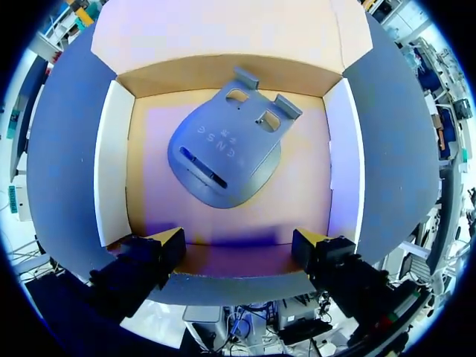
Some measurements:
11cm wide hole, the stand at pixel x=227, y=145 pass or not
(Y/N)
Y
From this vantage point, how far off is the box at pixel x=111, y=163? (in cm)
about 10.0cm
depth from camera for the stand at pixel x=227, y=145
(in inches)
about 3.7in
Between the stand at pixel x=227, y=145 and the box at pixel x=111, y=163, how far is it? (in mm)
about 101mm
